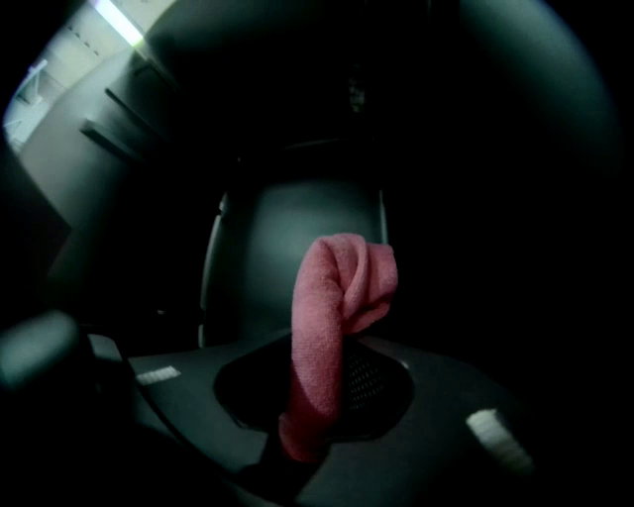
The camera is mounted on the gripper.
Between the spot at column 370, row 216 and the spot at column 317, row 277, the lens is nearest to the spot at column 317, row 277.
The distance between the lens and the cloth located at column 332, row 297 is 8 cm.
In terms of distance to the camera, between the spot at column 305, row 353 and the spot at column 332, row 260 the larger belongs to the spot at column 332, row 260.
From where the picture was taken, the spot at column 319, row 224 is about 19 cm away.
Along the camera's viewing axis, the spot at column 286, row 259 is 19 cm out.
The spot at column 249, row 296 has a depth from the camera of 19 cm.
The 3D distance between the spot at column 305, row 353 and the cloth located at column 332, row 297 comes to 3 cm.
